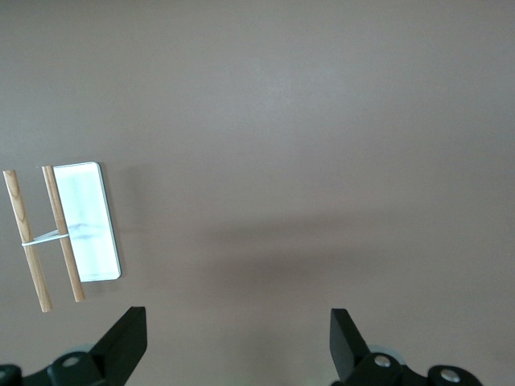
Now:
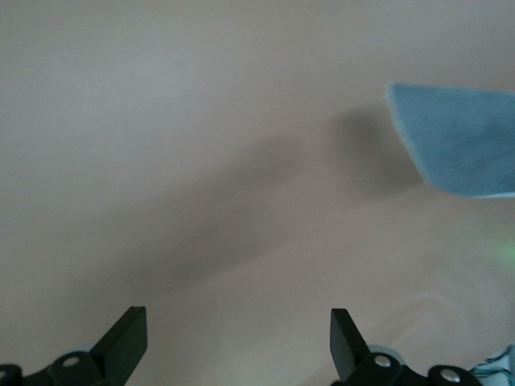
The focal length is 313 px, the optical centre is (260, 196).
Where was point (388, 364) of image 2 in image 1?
on the gripper
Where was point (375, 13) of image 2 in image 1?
out of view
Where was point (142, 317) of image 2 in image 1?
on the gripper
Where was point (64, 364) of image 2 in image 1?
on the gripper
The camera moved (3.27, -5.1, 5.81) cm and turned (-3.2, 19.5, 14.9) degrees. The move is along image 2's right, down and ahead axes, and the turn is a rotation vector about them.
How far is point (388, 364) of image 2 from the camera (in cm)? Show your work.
In image 1: it moves with the camera, so can't triangulate
Depth by eye: about 10.4 cm
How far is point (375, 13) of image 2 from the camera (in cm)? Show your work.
In image 1: out of view, so can't triangulate
Depth by eye: about 51.5 cm
